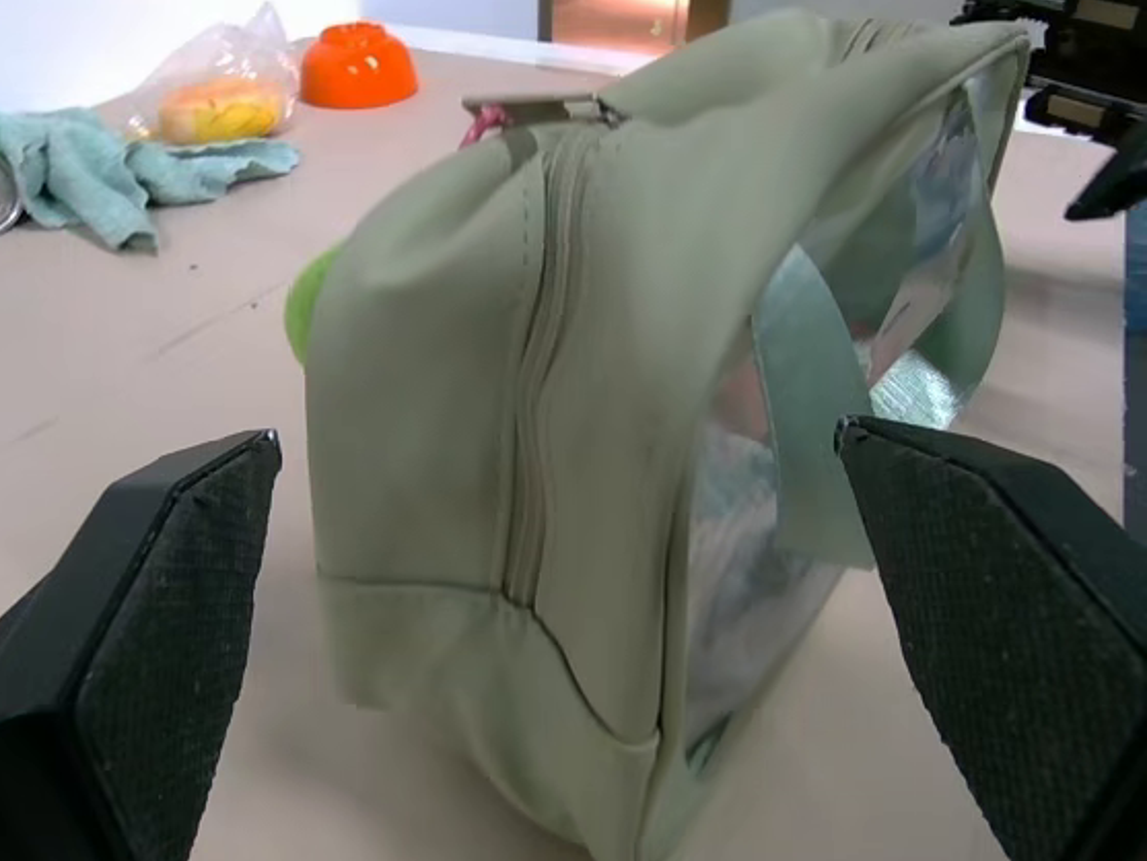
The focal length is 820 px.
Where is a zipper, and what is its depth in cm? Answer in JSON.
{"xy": [563, 252], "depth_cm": 13.3}
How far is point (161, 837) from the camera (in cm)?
6.7
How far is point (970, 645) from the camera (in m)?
0.076
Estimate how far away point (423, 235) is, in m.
0.144
